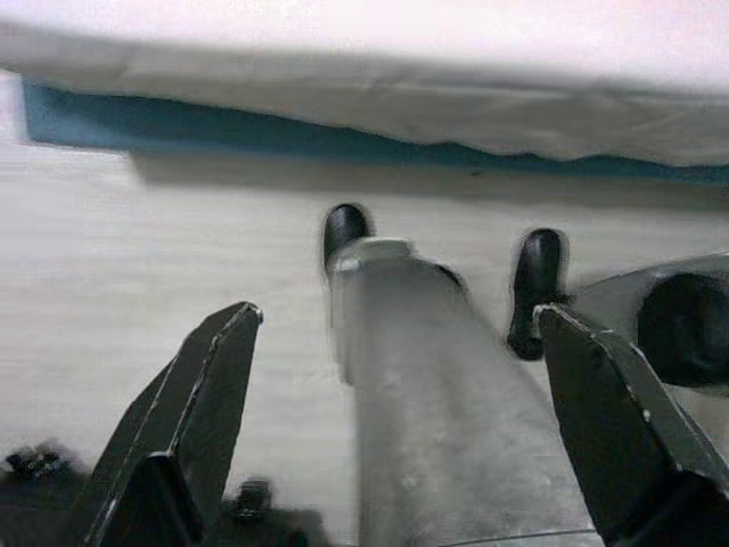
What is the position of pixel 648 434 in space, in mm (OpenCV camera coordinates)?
(43, 25, 70)

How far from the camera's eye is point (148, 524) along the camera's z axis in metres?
0.066

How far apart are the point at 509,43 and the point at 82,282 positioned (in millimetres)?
600

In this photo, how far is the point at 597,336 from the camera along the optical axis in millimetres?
89

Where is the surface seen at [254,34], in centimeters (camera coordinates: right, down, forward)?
(-6.6, -14.0, 27.2)

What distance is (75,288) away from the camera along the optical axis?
61.9 cm

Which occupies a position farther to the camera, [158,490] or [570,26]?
[570,26]

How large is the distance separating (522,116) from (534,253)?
298mm

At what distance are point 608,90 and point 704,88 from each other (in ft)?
0.202

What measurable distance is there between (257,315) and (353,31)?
0.730ft

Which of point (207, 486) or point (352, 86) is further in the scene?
point (352, 86)

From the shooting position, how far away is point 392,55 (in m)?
0.285

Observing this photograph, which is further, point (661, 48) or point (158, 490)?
point (661, 48)

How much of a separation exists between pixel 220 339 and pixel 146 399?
17 mm

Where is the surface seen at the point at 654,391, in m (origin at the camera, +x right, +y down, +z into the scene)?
(0.048, 0.020, 0.076)

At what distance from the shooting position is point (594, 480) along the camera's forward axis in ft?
0.279

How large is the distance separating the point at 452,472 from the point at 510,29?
0.260 meters

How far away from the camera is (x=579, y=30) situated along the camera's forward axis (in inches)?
10.94

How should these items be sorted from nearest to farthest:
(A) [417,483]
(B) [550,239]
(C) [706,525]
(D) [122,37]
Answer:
(C) [706,525]
(A) [417,483]
(D) [122,37]
(B) [550,239]

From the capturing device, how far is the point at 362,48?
11.01 inches

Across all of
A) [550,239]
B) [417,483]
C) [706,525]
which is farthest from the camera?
[550,239]

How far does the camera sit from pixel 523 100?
329mm

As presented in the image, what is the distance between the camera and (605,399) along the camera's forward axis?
0.267 feet
